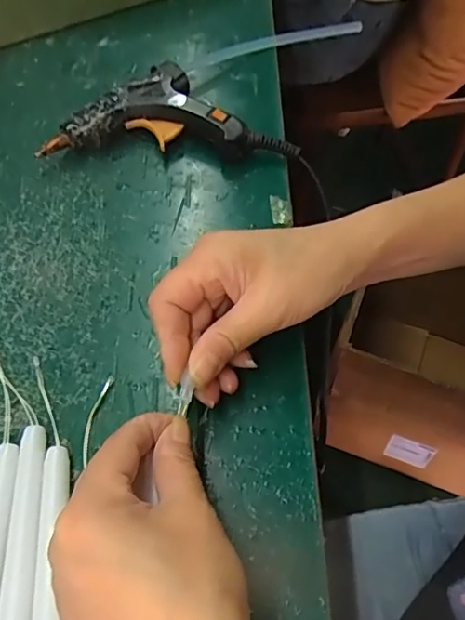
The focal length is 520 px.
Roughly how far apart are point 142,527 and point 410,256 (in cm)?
20.3

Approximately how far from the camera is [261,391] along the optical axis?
28.4 centimetres

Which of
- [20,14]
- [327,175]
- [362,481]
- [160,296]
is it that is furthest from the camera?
[327,175]

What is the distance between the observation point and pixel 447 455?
858 mm

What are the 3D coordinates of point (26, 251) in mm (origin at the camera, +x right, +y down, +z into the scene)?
(-131, -37, 342)

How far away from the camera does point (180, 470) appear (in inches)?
8.53

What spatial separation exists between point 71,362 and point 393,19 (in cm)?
84.9

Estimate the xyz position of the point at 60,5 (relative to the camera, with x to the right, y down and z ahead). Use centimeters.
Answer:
(-14.2, -25.2, 45.3)

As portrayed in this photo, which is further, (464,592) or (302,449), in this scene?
(464,592)

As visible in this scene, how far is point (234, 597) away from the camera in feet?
0.57

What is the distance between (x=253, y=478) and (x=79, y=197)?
22.3cm

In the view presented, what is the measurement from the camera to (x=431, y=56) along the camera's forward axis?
0.86m

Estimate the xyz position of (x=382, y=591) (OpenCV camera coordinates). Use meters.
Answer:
(0.117, 0.219, 0.394)

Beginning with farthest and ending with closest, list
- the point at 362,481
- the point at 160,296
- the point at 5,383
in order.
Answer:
the point at 362,481, the point at 5,383, the point at 160,296

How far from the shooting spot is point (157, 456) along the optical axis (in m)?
0.23

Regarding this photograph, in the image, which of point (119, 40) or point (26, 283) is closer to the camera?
point (26, 283)

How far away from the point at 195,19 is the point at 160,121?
0.505 ft

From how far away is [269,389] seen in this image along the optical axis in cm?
28.5

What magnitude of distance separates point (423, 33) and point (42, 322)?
0.86m

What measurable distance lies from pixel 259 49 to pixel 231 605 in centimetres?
40.8

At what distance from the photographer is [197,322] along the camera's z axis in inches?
10.56

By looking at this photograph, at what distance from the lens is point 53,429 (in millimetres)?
277
